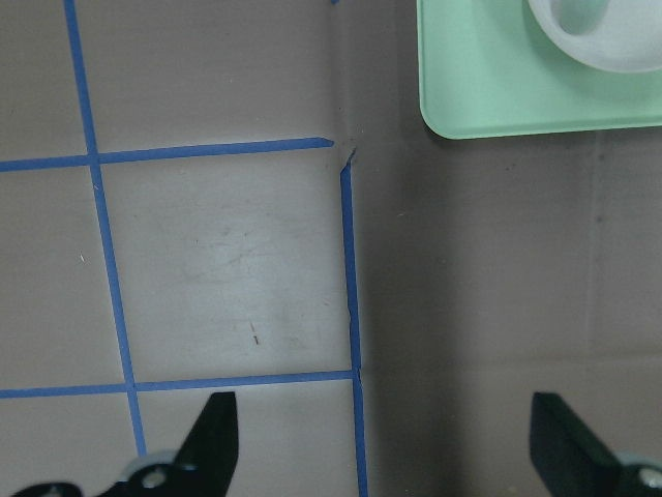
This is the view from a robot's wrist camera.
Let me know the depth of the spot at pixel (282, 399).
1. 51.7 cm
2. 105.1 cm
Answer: 1.
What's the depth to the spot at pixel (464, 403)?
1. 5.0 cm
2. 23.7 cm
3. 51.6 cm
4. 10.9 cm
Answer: 3.
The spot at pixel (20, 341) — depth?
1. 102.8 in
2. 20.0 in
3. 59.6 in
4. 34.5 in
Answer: 2.
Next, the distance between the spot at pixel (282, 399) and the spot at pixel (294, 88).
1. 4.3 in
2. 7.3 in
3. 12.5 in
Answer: 3.
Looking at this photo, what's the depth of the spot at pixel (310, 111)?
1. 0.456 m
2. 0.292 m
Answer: 1.
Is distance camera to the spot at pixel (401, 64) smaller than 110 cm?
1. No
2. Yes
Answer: 2.
